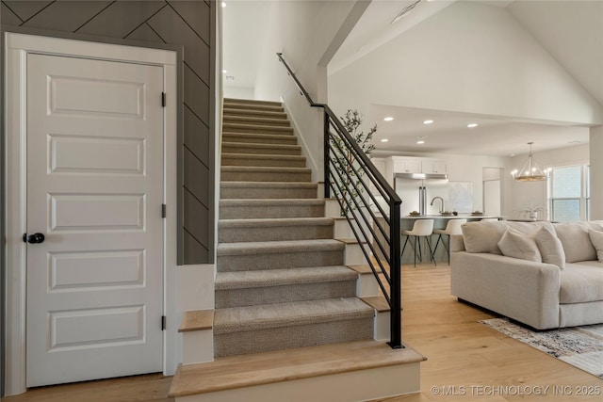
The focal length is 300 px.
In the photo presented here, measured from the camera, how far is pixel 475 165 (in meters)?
8.70

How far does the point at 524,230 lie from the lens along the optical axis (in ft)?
10.8

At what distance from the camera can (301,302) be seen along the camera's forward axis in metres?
2.10

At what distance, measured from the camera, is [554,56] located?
4.77 m

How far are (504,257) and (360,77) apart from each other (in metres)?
2.66

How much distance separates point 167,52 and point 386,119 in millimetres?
3689

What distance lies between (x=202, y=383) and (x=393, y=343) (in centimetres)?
110

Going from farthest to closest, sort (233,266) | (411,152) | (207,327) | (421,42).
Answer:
1. (411,152)
2. (421,42)
3. (233,266)
4. (207,327)

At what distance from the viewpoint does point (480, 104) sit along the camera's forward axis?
4.34 m

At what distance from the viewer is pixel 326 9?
3029 mm

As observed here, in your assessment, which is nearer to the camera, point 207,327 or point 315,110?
point 207,327

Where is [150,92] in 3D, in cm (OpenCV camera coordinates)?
(-98, -71, 196)

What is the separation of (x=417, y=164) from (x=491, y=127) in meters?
2.38

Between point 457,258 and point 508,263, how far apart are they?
601 millimetres

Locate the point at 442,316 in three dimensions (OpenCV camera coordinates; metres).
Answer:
(1.39, 1.14, 2.98)

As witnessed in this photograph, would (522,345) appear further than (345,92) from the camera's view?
No

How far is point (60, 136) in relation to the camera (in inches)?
72.9

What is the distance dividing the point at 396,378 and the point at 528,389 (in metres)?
0.86

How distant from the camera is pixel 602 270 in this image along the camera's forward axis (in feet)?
9.35

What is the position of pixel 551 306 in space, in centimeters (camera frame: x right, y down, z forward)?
(213, 90, 257)

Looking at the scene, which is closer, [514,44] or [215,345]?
[215,345]

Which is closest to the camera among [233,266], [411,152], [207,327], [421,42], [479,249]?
[207,327]

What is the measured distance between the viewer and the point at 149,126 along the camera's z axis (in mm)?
1966
